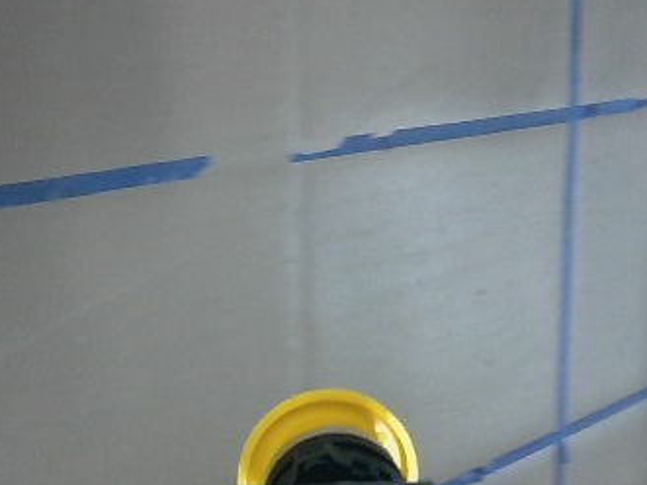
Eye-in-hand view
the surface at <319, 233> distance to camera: 450 mm
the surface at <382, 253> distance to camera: 475 mm
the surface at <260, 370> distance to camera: 442 mm
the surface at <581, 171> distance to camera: 555 mm
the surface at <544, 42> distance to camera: 520 mm
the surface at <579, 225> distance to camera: 561 mm
